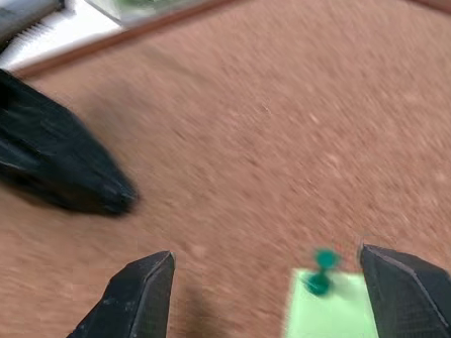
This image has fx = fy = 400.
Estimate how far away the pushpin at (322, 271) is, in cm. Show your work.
Actual size ≈ 1.4 cm
Edges: (314, 295), (330, 250)
Apparent size = √((330 - 314)² + (295 - 250)²) = 48 px
Distance = focal length · actual size / apparent size = 400 · 1.4 / 48 = 11.7 cm
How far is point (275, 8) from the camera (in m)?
0.23
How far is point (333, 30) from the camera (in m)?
0.21
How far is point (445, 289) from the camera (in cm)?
7.6
